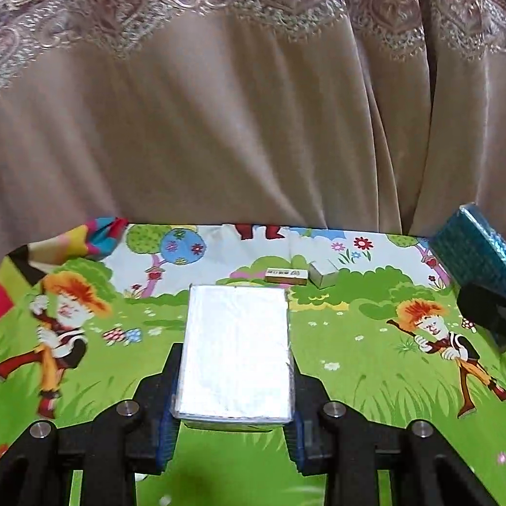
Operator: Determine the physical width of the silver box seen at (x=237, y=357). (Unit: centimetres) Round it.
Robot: Somewhere near 3 centimetres.
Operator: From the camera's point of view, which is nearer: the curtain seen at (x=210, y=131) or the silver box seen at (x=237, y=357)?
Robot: Pretty sure it's the silver box.
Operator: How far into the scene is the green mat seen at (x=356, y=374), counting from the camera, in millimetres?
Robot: The green mat seen at (x=356, y=374) sits about 345 millimetres away.
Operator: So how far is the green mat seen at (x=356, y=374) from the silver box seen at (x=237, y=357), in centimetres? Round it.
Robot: I get 32 centimetres.
